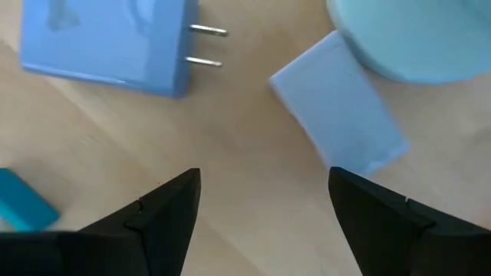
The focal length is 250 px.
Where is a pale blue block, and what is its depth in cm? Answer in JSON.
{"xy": [323, 87], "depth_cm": 10.8}
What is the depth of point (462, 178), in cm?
13.2
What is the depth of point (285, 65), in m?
0.120
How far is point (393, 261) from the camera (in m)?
0.068
